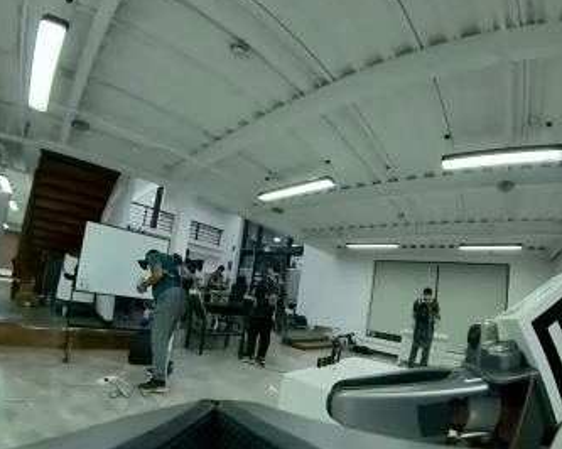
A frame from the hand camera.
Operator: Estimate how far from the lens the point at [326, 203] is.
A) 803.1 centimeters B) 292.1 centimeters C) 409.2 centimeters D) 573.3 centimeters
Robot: C
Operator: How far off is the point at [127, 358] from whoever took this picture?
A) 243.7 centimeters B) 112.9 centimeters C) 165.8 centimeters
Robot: A
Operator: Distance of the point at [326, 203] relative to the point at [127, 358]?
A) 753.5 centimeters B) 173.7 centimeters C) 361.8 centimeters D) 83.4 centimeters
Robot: C
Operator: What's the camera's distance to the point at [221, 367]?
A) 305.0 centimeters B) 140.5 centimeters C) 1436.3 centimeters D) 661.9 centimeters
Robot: A
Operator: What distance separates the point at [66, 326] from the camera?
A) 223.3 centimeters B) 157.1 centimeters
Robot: A
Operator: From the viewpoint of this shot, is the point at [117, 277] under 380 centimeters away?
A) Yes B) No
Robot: A
